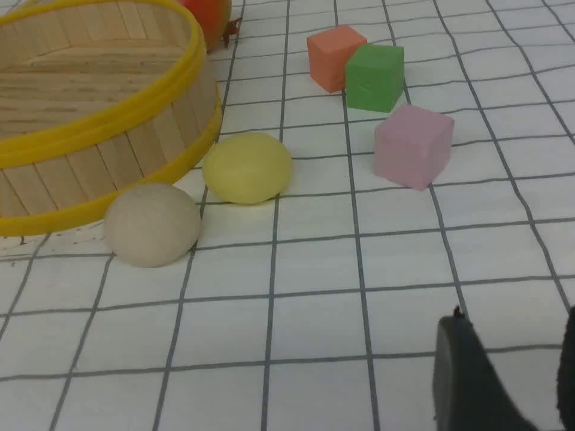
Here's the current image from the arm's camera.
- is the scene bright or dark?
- fairly bright
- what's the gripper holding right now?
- it doesn't look like it's holding anything.
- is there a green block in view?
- yes, there's a green block.
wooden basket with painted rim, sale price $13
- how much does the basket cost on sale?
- it costs $13 on sale.
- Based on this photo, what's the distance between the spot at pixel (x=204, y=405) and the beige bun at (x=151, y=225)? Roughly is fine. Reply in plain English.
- Around 10 cm.
